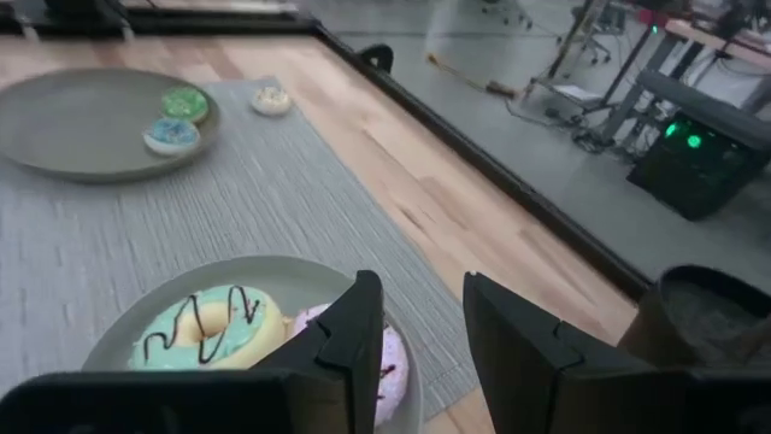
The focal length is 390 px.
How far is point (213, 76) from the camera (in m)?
0.536
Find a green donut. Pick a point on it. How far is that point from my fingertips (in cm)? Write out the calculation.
Where the fingertips would meet: pixel (425, 285), depth ≈ 10.9 cm
Green donut: pixel (186, 104), depth ≈ 42.6 cm
Forward = object depth - fingertip depth = 42.6 - 10.9 = 31.7 cm
Right of the fingertips ≈ -23.1 cm
Down from the fingertips ≈ -14.5 cm
Straight-line distance = √(forward² + right² + down²) = √(31.7² + (-23.1)² + (-14.5)²) = 41.8 cm
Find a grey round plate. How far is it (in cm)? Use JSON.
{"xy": [78, 113], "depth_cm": 40.0}
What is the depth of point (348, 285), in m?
0.301
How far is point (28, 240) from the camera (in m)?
0.286
